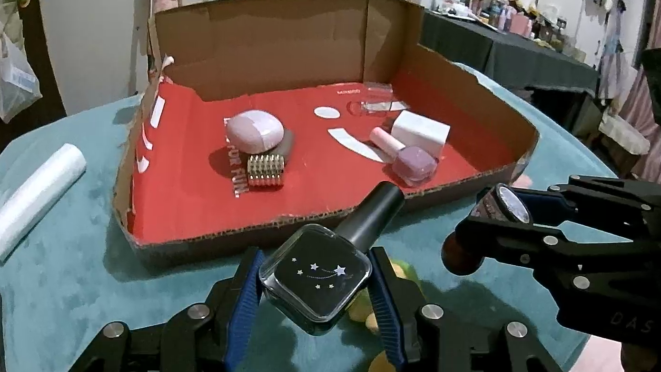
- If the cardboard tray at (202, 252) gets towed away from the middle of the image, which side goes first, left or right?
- Left.
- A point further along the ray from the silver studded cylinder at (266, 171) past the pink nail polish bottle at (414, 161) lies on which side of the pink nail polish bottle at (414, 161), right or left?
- Right.
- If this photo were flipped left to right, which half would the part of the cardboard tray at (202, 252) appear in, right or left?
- Right.
